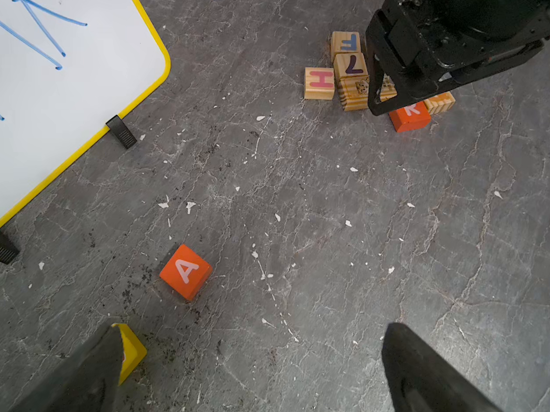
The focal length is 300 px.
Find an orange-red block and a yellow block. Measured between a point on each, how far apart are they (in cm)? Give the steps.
Orange-red block: pixel (409, 118), depth ≈ 28.3 cm
Yellow block: pixel (134, 349), depth ≈ 21.0 cm
Gap in the image plane ≈ 28.8 cm
Depth gap = 28.3 - 21.0 = 7.3 cm
Straight-line distance = √(gap in the image plane² + depth gap²) = √(28.8² + 7.3²) = 29.7 cm
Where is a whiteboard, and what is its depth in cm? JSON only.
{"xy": [69, 60], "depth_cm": 24.6}
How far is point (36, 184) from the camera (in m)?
0.259
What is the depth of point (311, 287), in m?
0.239
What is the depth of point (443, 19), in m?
0.187
